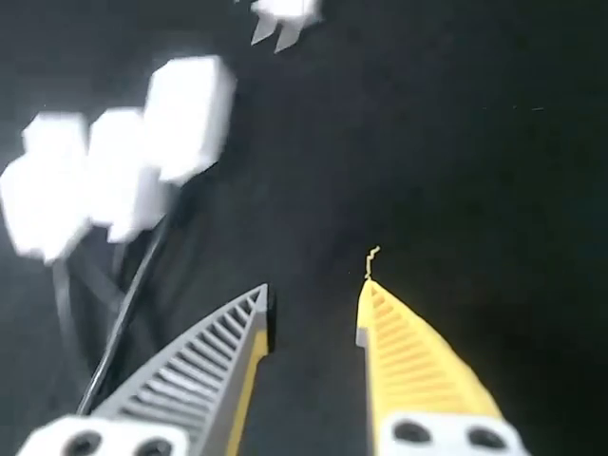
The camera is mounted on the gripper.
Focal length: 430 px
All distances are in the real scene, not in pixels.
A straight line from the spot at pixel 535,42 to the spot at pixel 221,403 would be 179 mm long.
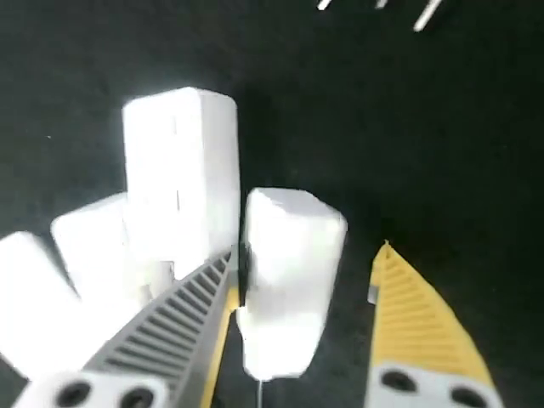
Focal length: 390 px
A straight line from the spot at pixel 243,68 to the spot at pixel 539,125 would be 85 mm long.
